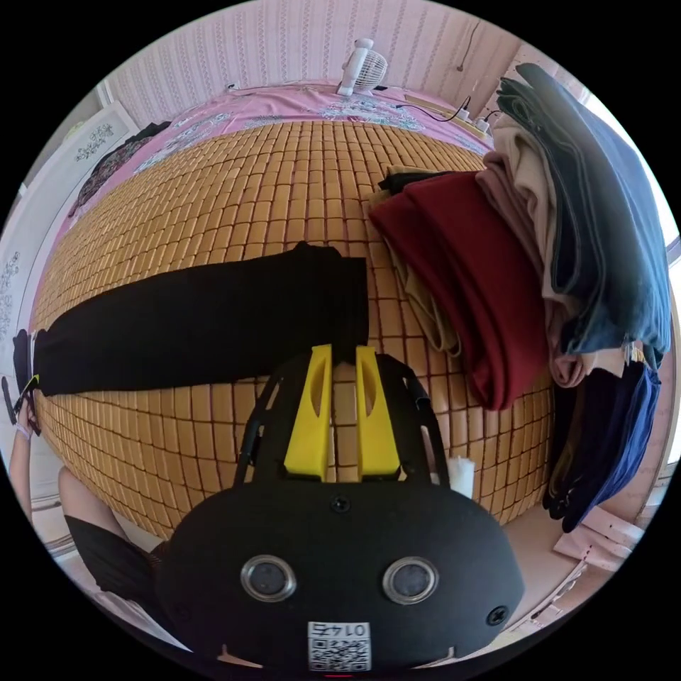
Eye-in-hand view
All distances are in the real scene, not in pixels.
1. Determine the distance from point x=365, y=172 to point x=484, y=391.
15.5 inches
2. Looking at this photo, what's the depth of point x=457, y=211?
5.5 inches
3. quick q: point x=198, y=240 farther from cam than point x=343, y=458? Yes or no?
yes
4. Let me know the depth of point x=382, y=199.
9.3 inches
